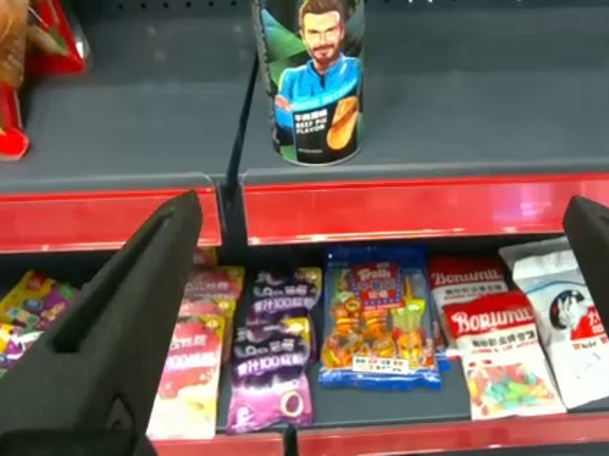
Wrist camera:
Would the spot at pixel [416, 143] be more than 20 centimeters from the camera in this shot?
Yes
Camera-wise, the spot at pixel [555, 97] or the spot at pixel [196, 416], which is closer? Tell me briefly.
Going with the spot at pixel [555, 97].
Tell me if the spot at pixel [474, 440] is farther away than the spot at pixel [458, 12].
Yes
Length of the straight line joining the spot at pixel [280, 160] and the spot at pixel [474, 440]? Tell me briefly.
48 centimeters or so.
Which one is farther, camera-wise: the spot at pixel [280, 160] or the spot at pixel [344, 261]? Tell me briefly.
I think the spot at pixel [344, 261].
Can you measure the spot at pixel [555, 97] to the spot at pixel [196, 416]? Tell me briefly.
Close to 53 centimeters.
